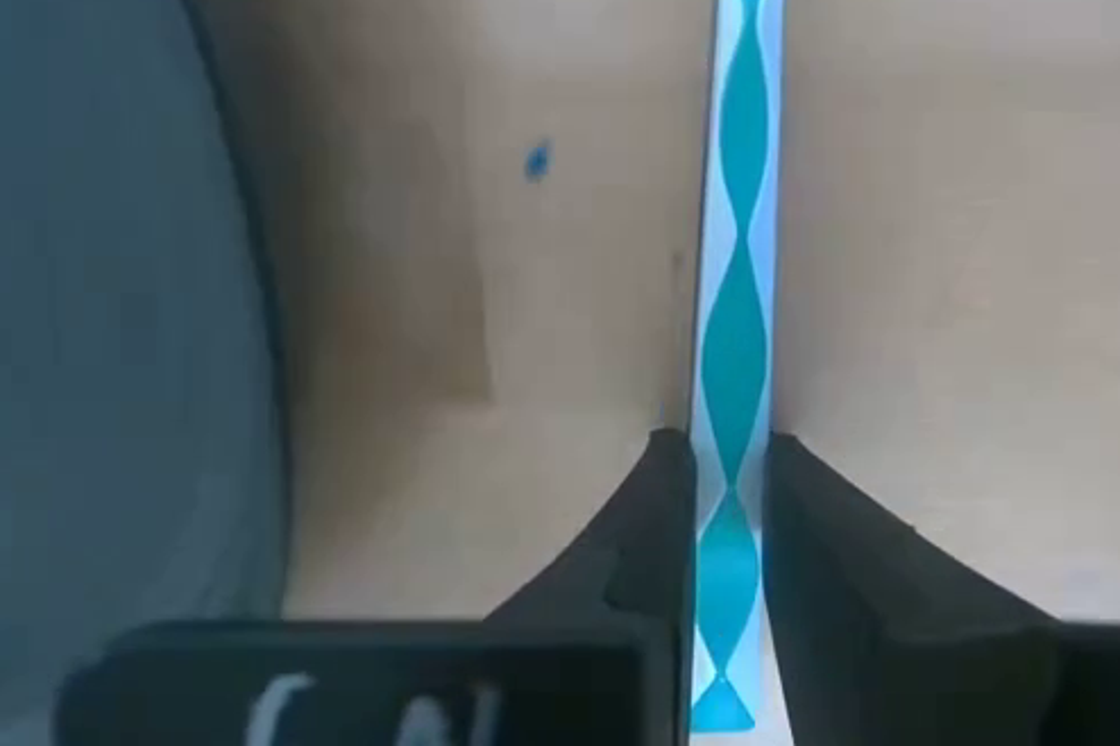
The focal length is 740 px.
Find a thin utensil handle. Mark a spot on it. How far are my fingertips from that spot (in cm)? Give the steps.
Where the fingertips would meet: at (736, 459), depth ≈ 10.9 cm
Thin utensil handle: at (737, 338), depth ≈ 10.4 cm
Forward = object depth - fingertip depth = 10.4 - 10.9 = -0.5 cm
Right of the fingertips ≈ 0.0 cm
Down from the fingertips ≈ -1.8 cm
Total distance = √(forward² + right² + down²) = √((-0.5)² + 0.0² + (-1.8)²) = 1.9 cm
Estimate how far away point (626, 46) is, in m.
0.096
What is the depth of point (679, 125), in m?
0.099
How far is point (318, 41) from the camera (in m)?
0.098
